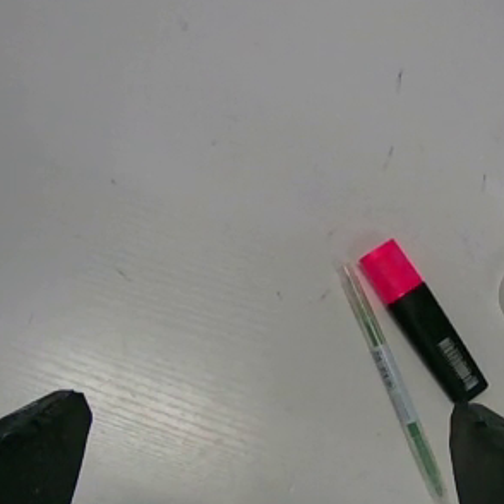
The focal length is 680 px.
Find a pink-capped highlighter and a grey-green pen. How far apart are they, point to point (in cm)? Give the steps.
Pink-capped highlighter: pixel (388, 270), depth ≈ 39.0 cm
Grey-green pen: pixel (350, 283), depth ≈ 40.0 cm
Gap across the image ≈ 2.2 cm
Depth gap = 40.0 − 39.0 = 1.0 cm
Straight-line distance = √(gap across the image² + depth gap²) = √(2.2² + 1.0²) = 2.4 cm
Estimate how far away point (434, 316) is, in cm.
38.9
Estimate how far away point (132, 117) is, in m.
0.400
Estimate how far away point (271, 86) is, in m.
0.419
